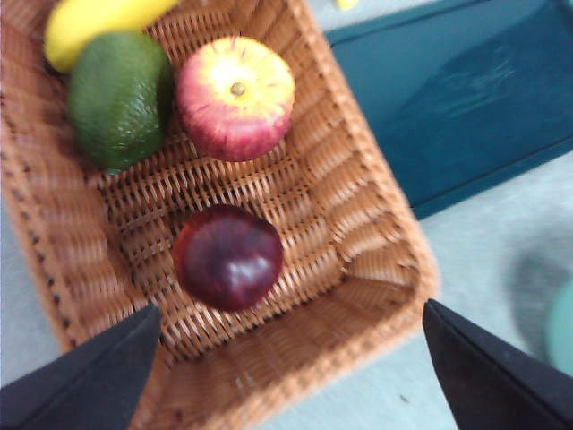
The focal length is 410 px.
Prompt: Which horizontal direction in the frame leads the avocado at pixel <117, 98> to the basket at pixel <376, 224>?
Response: Right.

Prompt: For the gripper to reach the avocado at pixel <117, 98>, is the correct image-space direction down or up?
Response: Up.

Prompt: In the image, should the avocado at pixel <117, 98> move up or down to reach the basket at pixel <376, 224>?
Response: Down.

